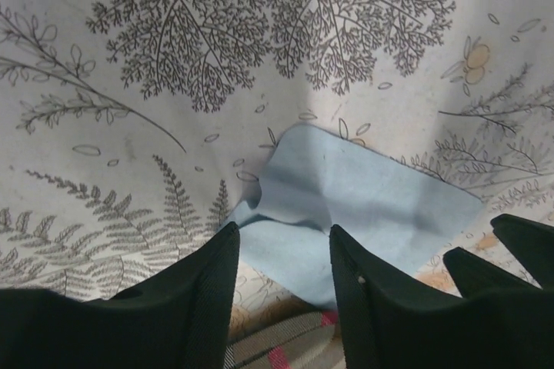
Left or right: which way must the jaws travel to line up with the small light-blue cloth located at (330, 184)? Right.
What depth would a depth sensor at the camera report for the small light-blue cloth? Approx. 15 centimeters.
